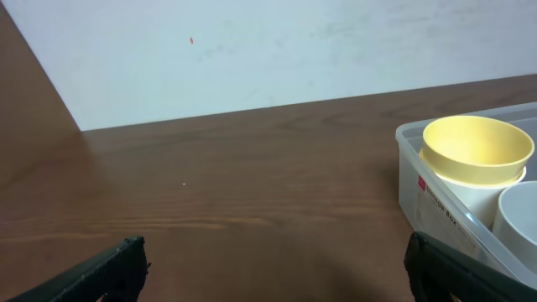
> How far apart are the jaw tips and the yellow cup? No need to be exact.
10 in
> Which way should the end effector shift to line up with the container near (439, 216), left or right?
right
> What's the depth to the container near (439, 216)? No need to be exact.
9 in
